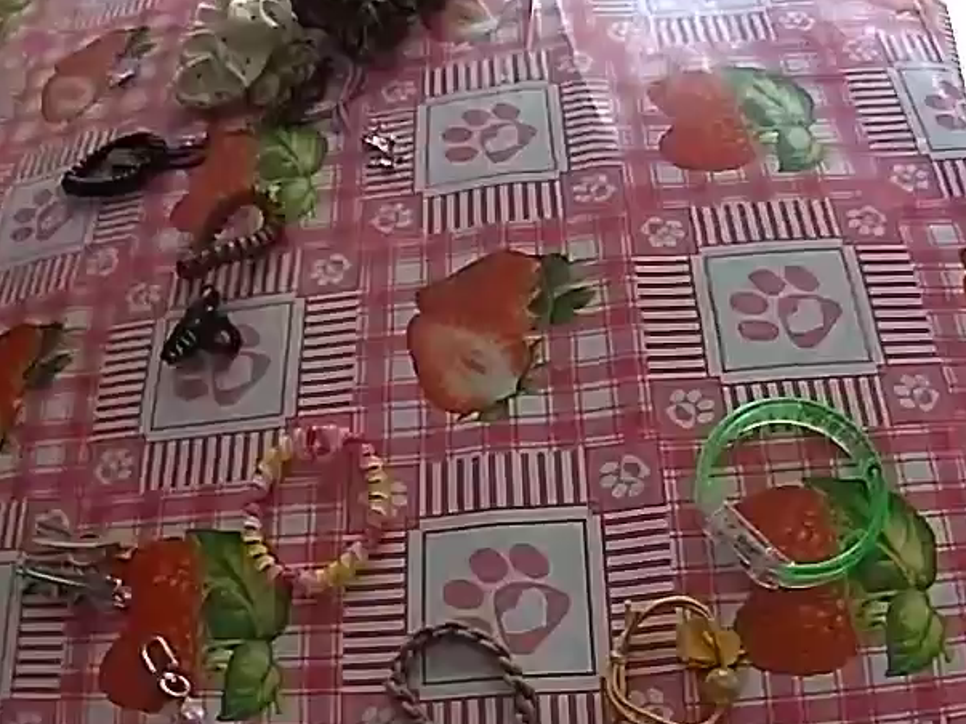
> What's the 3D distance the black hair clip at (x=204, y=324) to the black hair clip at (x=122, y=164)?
14.8 centimetres.
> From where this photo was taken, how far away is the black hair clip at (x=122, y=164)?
50.1 centimetres.
